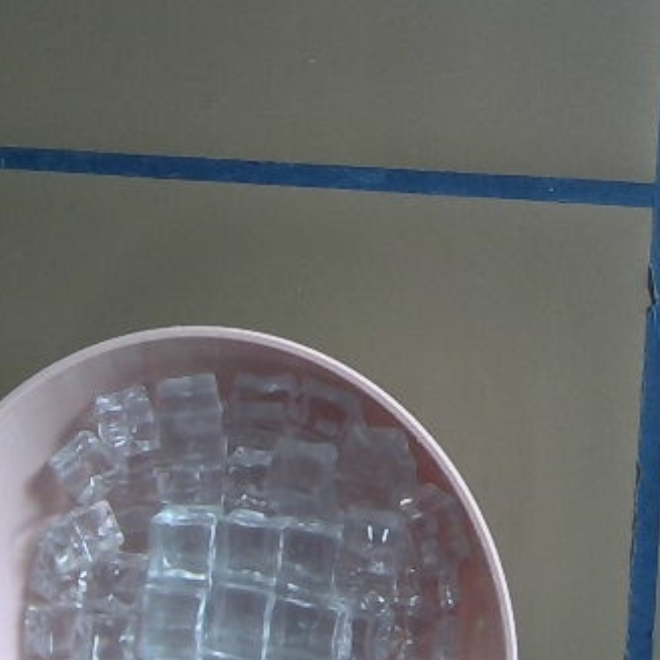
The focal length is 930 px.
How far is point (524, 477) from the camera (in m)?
0.37
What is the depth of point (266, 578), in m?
0.33
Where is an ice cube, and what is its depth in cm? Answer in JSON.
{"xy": [125, 411], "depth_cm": 34.0}
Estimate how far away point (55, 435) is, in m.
0.34
